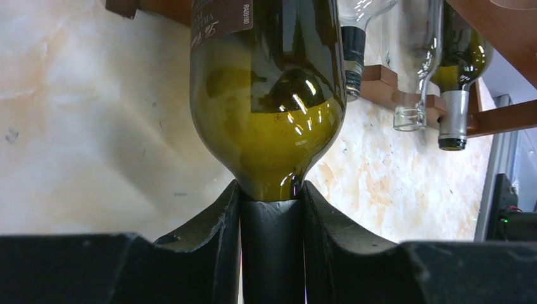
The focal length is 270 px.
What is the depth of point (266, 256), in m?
0.109
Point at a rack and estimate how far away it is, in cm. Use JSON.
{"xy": [504, 23], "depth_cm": 16.2}
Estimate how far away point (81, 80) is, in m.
0.144
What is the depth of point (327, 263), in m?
0.080
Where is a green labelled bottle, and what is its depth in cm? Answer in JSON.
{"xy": [267, 88], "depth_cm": 10.2}
